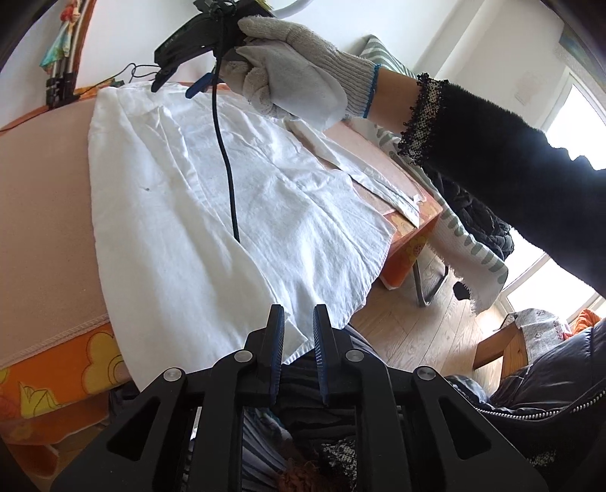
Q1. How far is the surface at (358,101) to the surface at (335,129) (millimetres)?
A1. 501 millimetres.

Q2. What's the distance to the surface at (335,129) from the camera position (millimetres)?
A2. 606 millimetres.

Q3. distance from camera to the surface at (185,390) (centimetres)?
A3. 6.0 centimetres.

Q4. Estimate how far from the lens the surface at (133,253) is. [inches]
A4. 5.6 inches.

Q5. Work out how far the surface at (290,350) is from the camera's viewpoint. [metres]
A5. 0.154 metres.

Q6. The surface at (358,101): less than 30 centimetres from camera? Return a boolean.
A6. True

